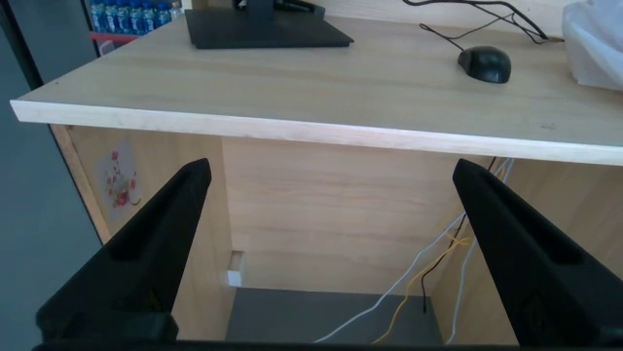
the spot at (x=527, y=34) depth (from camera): 0.624 m
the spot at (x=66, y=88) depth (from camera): 0.259 m
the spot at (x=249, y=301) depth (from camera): 1.090 m
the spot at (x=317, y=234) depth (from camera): 0.969 m
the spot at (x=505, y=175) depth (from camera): 0.778 m
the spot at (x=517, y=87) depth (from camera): 0.374 m
